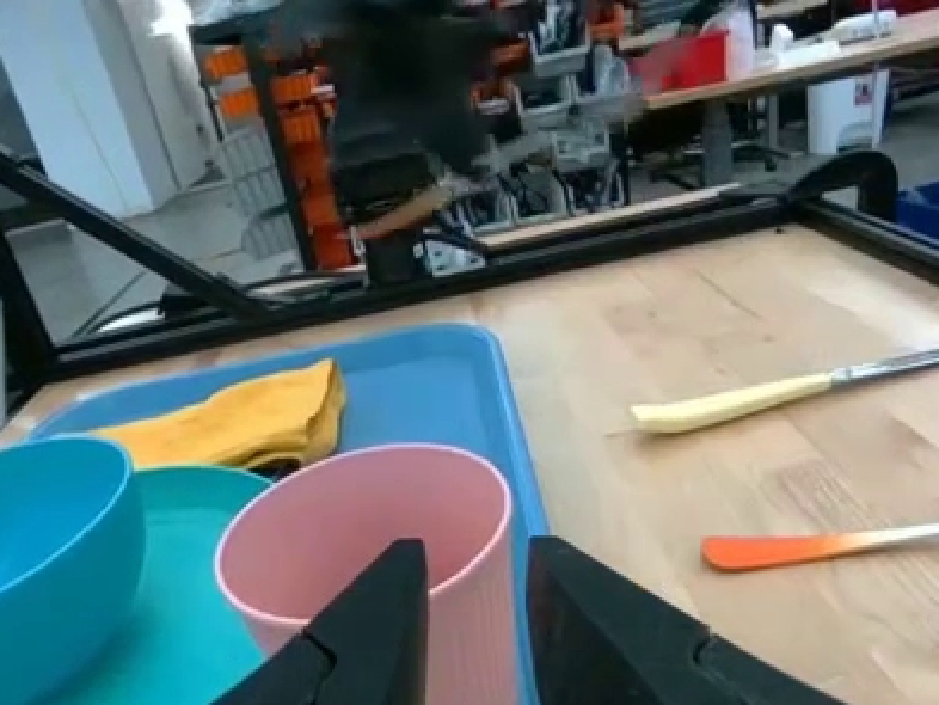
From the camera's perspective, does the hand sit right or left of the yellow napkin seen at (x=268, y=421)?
Right.

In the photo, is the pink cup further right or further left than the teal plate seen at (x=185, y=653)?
Right.

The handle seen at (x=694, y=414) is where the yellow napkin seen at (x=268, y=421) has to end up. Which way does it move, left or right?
Right.

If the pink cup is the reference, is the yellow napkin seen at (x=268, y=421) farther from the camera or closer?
Farther.

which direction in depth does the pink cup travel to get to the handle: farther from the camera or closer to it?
Farther.

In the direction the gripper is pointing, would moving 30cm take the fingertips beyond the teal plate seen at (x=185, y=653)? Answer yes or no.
Yes.

